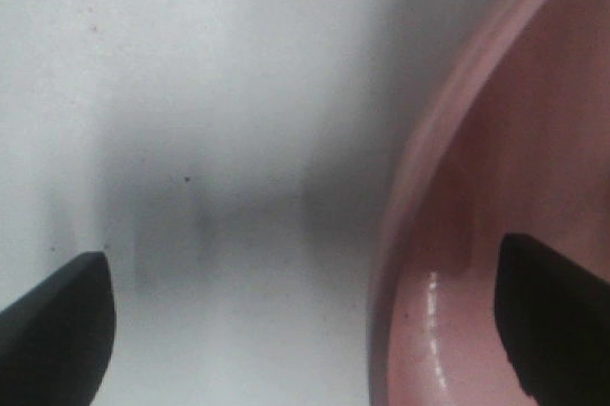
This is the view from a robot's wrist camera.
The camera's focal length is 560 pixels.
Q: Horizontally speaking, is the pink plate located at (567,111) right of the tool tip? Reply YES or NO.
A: YES
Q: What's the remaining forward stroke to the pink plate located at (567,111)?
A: 8 mm
